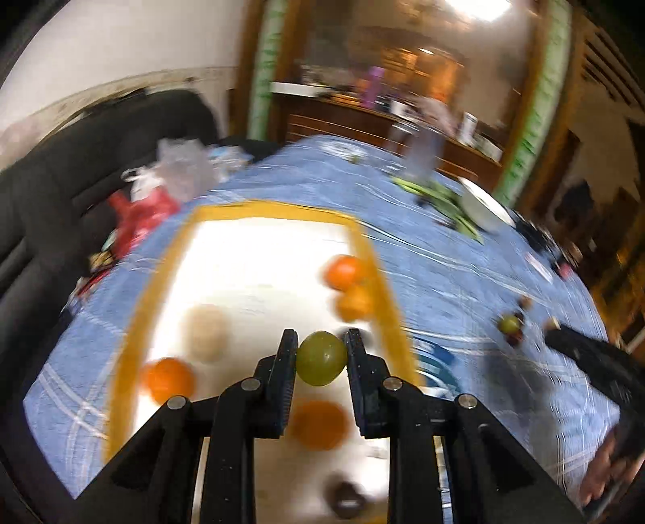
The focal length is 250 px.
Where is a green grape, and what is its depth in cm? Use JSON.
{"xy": [321, 358], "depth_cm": 10.3}
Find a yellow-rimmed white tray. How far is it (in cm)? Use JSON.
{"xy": [258, 210], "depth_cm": 25.8}
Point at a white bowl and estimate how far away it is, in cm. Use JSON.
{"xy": [484, 210], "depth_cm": 38.7}
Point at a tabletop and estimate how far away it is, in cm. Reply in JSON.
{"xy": [464, 282], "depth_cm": 29.4}
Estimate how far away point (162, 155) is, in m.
0.525
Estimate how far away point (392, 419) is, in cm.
6.4
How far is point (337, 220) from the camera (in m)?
0.271
